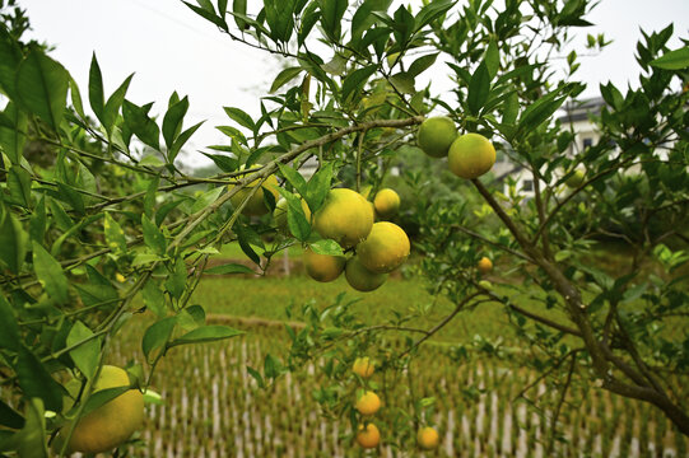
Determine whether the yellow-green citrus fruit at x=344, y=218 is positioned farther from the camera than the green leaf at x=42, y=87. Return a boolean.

true

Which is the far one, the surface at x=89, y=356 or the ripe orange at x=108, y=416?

the ripe orange at x=108, y=416

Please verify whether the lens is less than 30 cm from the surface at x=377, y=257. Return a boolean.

false

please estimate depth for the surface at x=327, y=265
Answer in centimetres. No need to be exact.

61 cm

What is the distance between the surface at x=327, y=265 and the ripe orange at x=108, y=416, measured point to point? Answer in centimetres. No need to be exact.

29 cm

